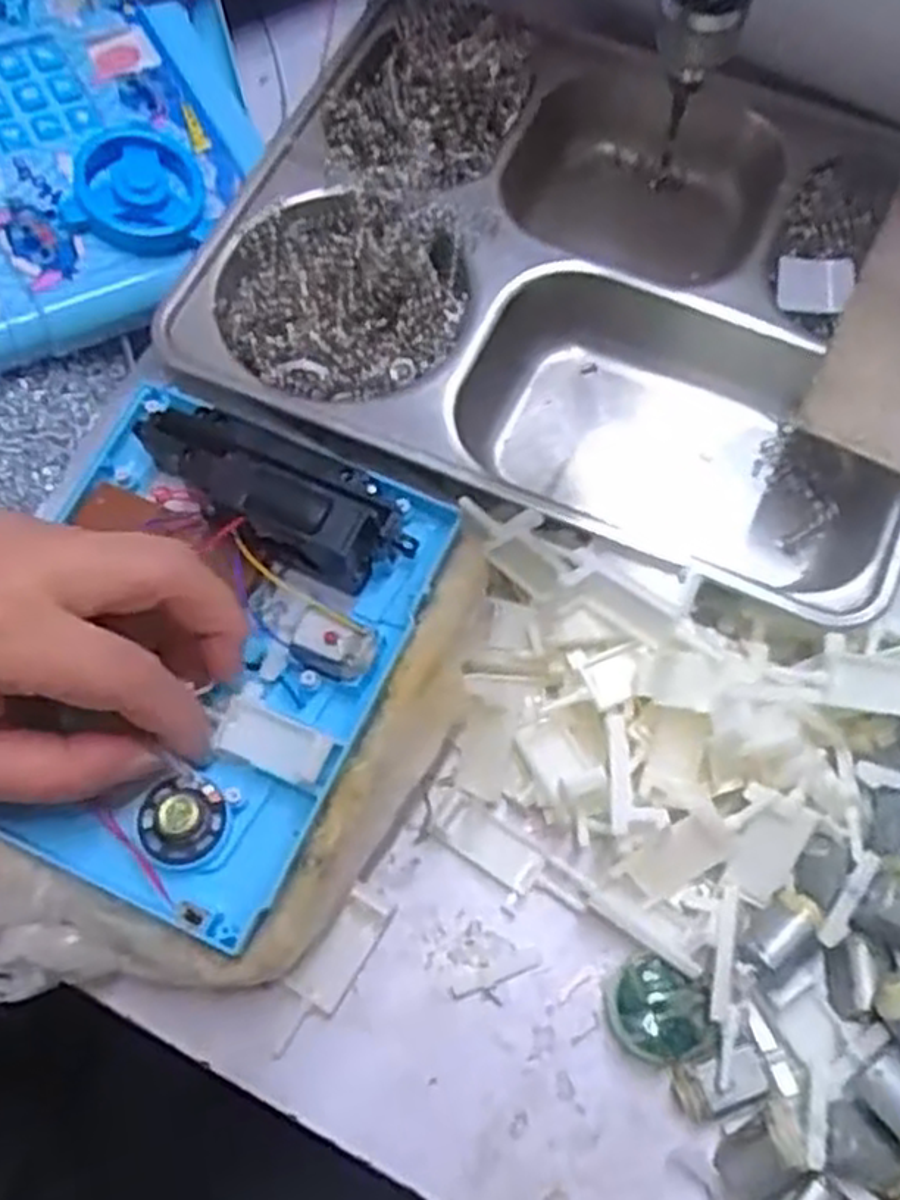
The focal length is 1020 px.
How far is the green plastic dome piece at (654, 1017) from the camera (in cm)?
32.8
